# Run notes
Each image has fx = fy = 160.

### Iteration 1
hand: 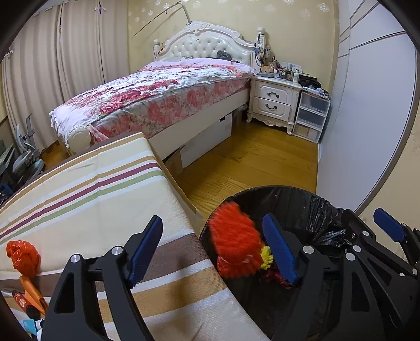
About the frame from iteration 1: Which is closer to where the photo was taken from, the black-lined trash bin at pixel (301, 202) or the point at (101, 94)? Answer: black-lined trash bin at pixel (301, 202)
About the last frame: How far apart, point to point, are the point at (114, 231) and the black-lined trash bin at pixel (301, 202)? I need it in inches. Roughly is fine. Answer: 12

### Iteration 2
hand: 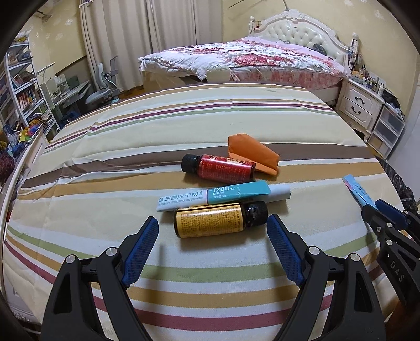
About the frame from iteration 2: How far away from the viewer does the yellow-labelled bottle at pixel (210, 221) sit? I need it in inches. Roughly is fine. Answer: 4

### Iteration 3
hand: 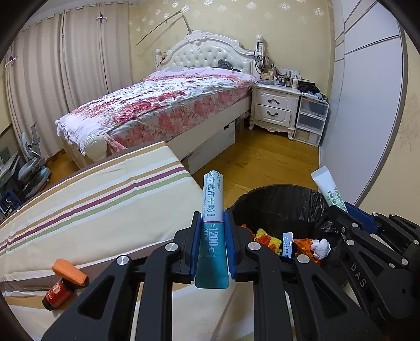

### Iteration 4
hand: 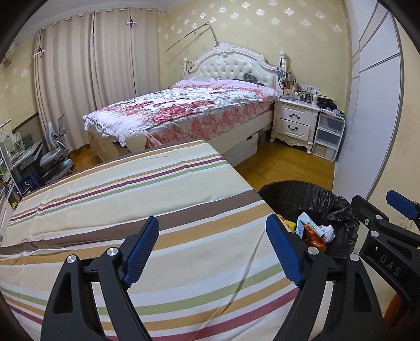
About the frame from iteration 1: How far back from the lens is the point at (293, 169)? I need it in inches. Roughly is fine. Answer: 46
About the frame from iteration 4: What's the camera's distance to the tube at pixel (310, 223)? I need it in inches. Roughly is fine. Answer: 13
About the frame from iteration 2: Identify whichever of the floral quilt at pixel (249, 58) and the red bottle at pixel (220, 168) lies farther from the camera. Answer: floral quilt
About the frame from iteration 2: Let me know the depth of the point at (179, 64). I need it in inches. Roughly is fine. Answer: 27
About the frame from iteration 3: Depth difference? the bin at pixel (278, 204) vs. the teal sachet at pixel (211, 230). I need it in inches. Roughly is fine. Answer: 9
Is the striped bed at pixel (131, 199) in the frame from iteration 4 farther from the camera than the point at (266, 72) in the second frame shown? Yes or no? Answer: no
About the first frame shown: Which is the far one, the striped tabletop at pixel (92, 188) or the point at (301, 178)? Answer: point at (301, 178)
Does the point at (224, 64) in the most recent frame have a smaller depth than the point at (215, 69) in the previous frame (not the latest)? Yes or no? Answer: no
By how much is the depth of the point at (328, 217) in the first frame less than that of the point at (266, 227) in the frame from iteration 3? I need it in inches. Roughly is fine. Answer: 5
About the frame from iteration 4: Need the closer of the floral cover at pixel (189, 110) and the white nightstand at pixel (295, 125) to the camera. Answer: floral cover
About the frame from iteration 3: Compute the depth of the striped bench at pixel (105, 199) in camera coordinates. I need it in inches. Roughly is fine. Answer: 9
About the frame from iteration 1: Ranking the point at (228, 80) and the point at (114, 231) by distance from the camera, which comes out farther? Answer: point at (228, 80)
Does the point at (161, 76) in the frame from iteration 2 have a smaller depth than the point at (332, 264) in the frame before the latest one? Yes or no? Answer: no
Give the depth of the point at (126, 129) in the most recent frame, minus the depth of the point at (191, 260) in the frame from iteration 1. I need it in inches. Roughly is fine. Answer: 20
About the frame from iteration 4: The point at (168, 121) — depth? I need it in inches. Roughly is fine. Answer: 29
